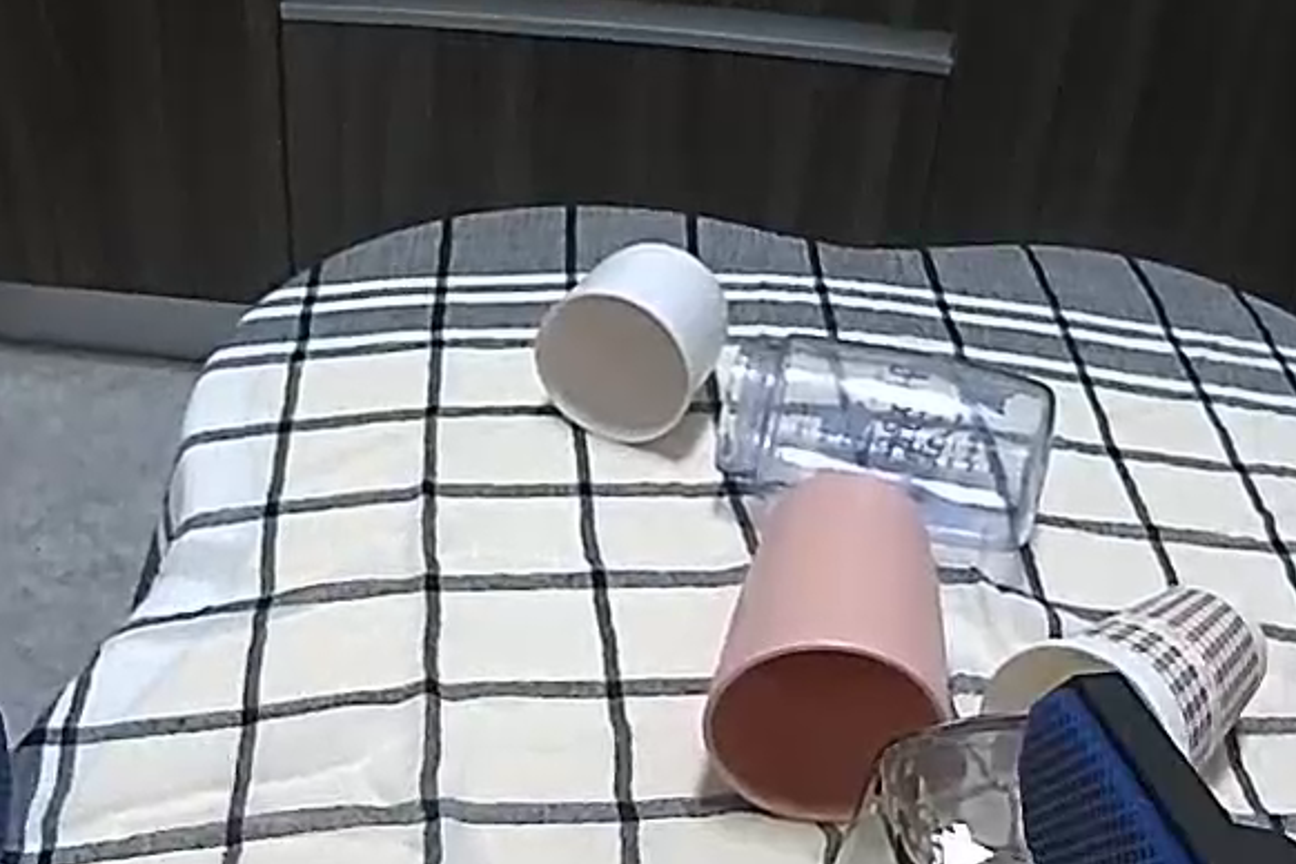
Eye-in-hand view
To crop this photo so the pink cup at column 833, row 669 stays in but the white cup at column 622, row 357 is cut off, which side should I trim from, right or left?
Left
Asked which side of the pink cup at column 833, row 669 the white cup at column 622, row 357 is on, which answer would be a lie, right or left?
Right
